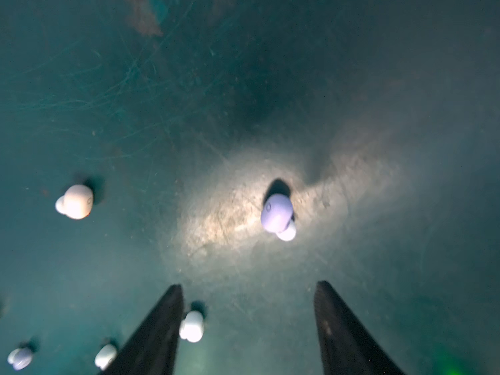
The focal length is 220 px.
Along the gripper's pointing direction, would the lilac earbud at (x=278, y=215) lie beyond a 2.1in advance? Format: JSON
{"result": false}
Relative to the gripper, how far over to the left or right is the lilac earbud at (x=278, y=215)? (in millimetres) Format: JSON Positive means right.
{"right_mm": 21}
